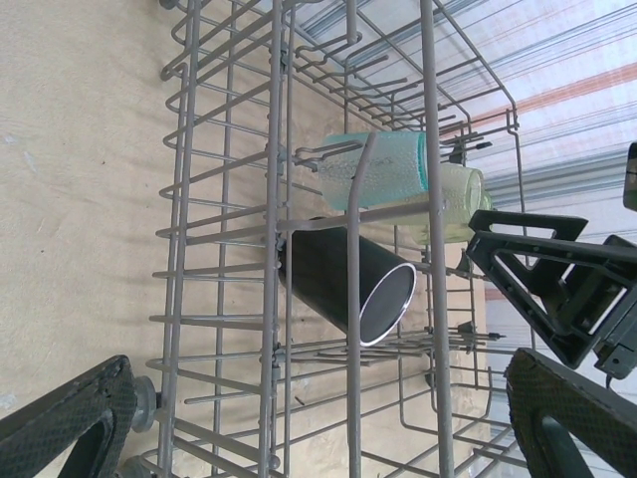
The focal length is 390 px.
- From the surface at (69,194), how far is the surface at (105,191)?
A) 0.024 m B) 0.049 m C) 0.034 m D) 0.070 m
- A
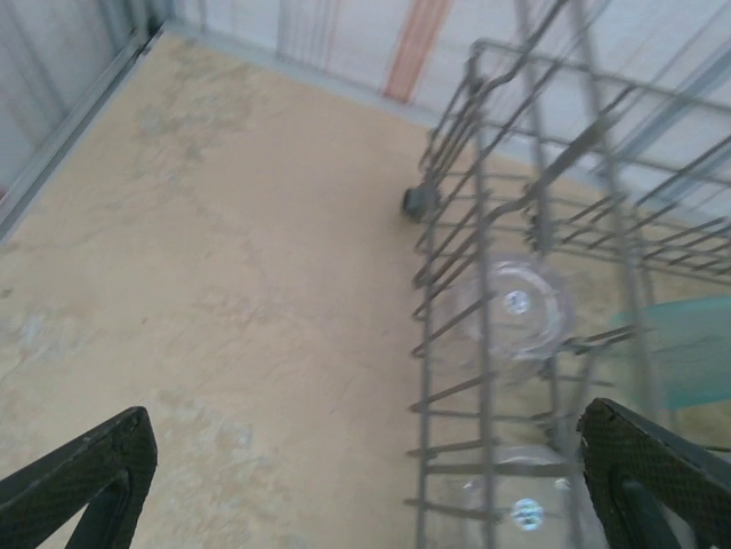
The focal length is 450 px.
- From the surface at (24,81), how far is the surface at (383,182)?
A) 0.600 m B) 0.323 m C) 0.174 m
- B
